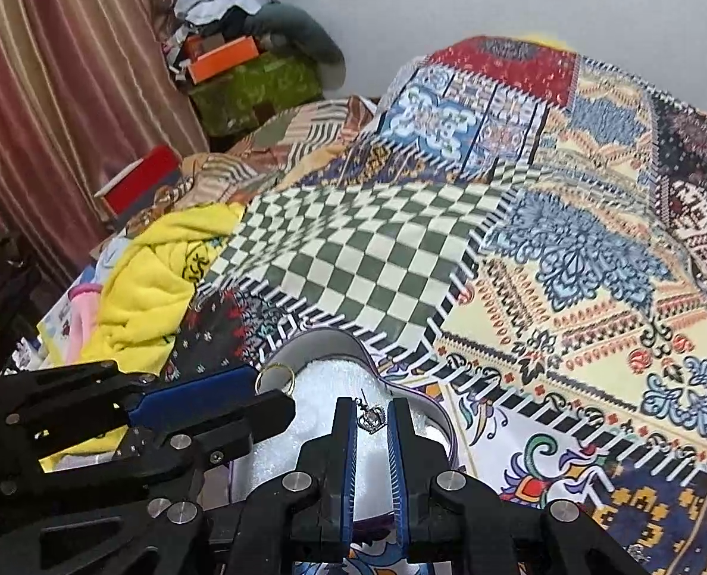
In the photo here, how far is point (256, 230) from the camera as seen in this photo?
0.35m

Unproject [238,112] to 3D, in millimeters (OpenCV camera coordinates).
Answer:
(-481, -740, 1374)

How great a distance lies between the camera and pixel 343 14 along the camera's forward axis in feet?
4.07

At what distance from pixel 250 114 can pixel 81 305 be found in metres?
1.10

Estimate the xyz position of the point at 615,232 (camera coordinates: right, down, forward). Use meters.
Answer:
(0.191, -0.045, 0.219)

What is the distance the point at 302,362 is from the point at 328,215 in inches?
5.94

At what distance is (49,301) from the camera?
1.29 metres

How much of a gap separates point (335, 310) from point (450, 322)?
73mm

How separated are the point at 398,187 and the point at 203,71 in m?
1.36

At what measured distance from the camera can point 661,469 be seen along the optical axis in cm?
10.7

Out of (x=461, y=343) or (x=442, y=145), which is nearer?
(x=461, y=343)

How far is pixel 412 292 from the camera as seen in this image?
0.709 ft

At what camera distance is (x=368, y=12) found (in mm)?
1185

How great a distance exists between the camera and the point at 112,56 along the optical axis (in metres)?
1.16

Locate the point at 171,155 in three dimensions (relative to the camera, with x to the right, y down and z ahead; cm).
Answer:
(-59.0, -43.8, 103.6)

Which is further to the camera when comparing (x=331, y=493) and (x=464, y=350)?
(x=464, y=350)

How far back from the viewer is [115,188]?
0.93m

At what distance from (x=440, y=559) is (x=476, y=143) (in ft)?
1.59

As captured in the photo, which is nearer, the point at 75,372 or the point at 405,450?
the point at 405,450

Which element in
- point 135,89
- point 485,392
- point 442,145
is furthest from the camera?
point 135,89

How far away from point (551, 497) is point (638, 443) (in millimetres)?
48

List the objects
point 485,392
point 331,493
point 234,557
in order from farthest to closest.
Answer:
point 485,392
point 331,493
point 234,557

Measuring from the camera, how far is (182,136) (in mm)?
1527
